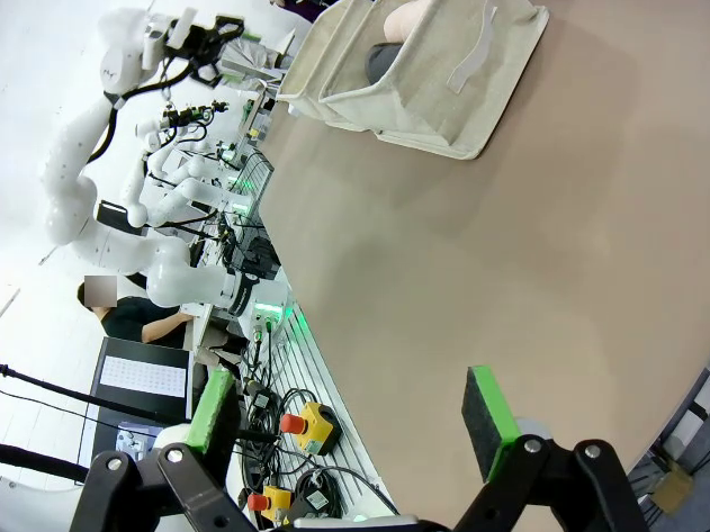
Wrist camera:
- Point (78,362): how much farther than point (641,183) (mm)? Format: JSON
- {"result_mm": 2852}
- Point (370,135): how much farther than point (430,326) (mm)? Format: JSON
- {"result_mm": 280}
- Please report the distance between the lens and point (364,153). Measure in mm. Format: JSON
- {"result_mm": 679}
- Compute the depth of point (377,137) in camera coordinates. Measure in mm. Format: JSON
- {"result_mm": 653}
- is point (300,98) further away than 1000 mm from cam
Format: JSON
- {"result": false}
